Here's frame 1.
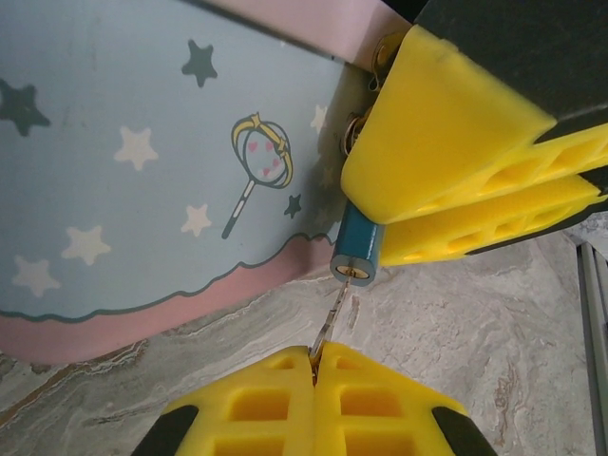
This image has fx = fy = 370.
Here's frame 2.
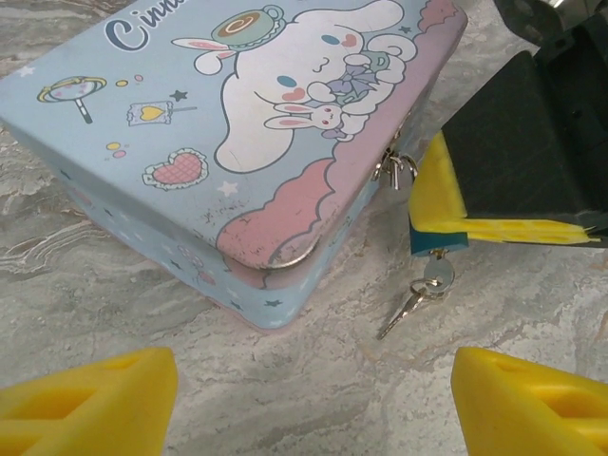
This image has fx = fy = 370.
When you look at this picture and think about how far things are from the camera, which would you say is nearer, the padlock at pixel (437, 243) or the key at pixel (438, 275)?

the padlock

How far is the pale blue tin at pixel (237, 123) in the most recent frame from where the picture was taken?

12.7 centimetres

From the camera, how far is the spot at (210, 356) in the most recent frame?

16.0 centimetres

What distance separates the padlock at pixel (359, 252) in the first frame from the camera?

8.7 centimetres

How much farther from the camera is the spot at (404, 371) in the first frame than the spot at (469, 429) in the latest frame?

12.7 centimetres

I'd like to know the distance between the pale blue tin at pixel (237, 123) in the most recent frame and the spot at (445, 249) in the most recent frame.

9.3 centimetres

